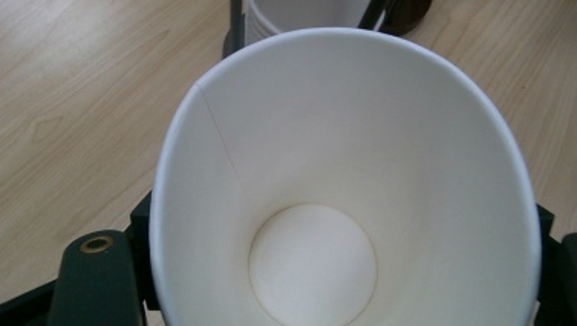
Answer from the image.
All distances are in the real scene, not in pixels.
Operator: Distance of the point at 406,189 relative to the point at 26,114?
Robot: 22.0 cm
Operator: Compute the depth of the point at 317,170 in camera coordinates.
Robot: 12.1 cm
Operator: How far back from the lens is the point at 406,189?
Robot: 9.9 cm
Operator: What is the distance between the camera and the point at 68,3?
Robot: 23.7 cm
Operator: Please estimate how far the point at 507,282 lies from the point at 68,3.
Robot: 29.8 cm
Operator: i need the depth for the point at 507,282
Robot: 6.7 cm
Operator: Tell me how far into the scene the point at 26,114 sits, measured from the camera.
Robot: 19.7 cm
